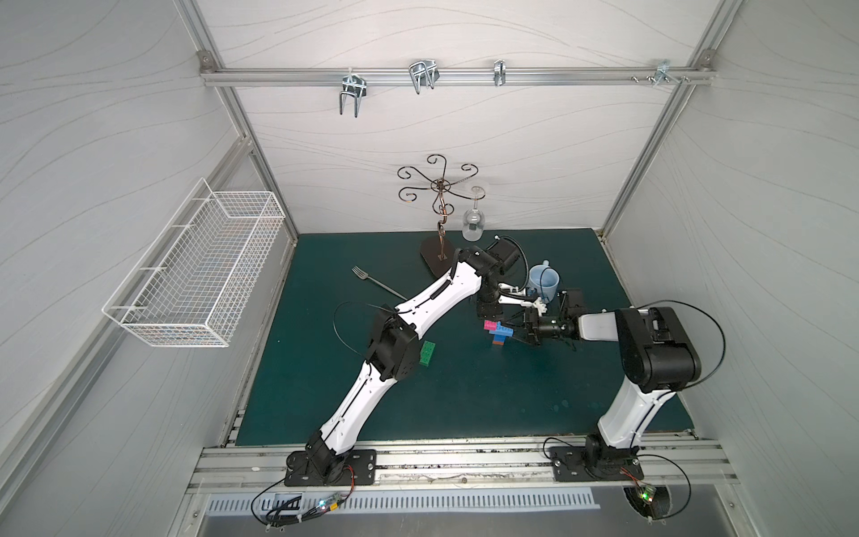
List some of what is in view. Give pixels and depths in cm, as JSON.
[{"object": "wine glass hanging", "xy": [474, 223], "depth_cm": 100.1}, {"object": "copper stand pole", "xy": [440, 187], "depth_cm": 91.6}, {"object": "silver metal fork", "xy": [360, 273], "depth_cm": 113.3}, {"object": "white slotted cable duct", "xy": [273, 502], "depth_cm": 71.7}, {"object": "white wire basket", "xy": [195, 280], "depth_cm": 69.9}, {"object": "aluminium base rail", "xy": [670, 459], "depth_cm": 68.1}]
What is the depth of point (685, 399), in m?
0.902
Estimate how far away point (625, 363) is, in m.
0.555
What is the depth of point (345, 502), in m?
0.709
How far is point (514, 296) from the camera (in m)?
0.772
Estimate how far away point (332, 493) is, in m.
0.703
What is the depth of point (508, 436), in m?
0.804
